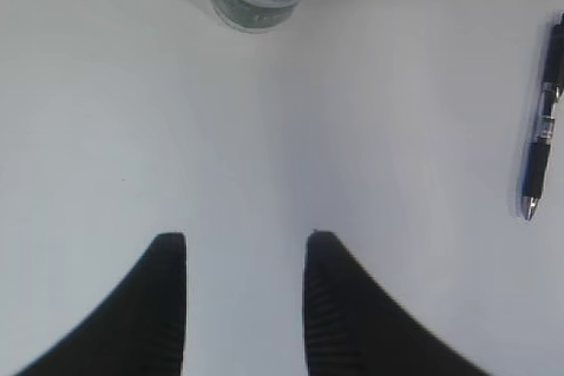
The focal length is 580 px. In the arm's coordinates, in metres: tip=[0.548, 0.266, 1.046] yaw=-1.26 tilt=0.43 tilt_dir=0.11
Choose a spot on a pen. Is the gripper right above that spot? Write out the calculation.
Pen: at (561, 35)
Where the gripper would land: (202, 196)
Gap right in the picture ≈ 0.250 m
Gap up in the picture ≈ 0.114 m
Picture right, in the arm's axes = (cos(yaw), sin(yaw)) = (cos(-1.26), sin(-1.26)) = (0.306, -0.952)
Picture up, in the arm's axes = (-sin(yaw), cos(yaw)) = (0.952, 0.306)
Move = gap right * picture right + gap up * picture up = 0.250 * (0.306, -0.952) + 0.114 * (0.952, 0.306) = (0.185, -0.203) m
New position = tip + move = (0.548, 0.266) + (0.185, -0.203) = (0.733, 0.063) m
Length of the move = sqrt(0.185^2 + (-0.203)^2) = 0.275 m
Lined up (within 0.02 m)? 0.275 >= 0.02, so no
